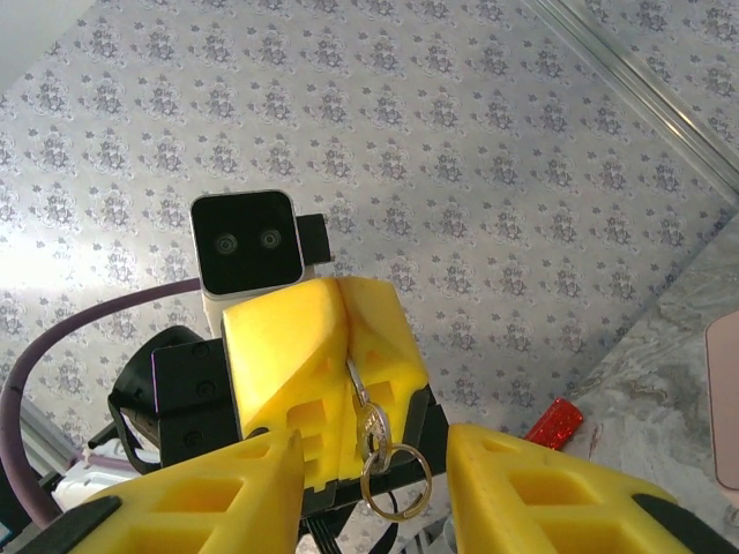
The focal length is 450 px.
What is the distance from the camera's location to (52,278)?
676 millimetres

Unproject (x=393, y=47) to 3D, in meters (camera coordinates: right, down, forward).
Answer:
(0.035, -0.362, 0.706)

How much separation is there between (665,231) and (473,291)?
0.322 metres

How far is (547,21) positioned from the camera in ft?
2.320

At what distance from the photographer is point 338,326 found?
9.8 cm

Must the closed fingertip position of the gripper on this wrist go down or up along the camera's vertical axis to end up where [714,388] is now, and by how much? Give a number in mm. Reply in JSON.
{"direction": "down", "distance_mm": 47}

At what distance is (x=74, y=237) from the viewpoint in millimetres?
679

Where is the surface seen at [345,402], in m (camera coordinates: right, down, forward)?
(-0.006, 0.031, 0.111)

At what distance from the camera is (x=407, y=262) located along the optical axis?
2.285 feet

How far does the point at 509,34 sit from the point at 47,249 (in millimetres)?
790

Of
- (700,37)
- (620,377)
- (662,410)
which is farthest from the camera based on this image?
(700,37)

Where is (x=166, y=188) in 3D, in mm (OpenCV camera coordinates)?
(-313, -136, 687)

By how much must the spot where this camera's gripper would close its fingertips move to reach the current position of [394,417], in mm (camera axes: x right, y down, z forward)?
(5, 3, 29)

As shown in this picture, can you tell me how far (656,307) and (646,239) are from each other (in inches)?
5.05

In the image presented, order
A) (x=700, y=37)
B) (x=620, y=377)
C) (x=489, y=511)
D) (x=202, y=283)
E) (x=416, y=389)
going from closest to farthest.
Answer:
(x=489, y=511) < (x=416, y=389) < (x=202, y=283) < (x=620, y=377) < (x=700, y=37)

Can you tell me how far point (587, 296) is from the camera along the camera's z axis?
0.703 m

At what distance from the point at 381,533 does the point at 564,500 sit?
0.712 metres

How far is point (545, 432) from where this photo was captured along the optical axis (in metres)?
0.563

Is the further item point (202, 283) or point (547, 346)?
point (547, 346)

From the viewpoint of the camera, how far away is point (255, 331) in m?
0.110

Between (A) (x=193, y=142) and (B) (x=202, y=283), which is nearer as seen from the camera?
(B) (x=202, y=283)

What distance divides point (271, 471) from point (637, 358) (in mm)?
631

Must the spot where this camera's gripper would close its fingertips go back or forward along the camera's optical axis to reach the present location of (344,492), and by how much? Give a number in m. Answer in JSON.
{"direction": "forward", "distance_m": 0.053}

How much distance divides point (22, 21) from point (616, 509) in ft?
2.993

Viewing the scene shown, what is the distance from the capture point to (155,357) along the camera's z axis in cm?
16.0

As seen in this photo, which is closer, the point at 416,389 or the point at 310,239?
the point at 416,389

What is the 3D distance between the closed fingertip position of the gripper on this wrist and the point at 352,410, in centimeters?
2.2
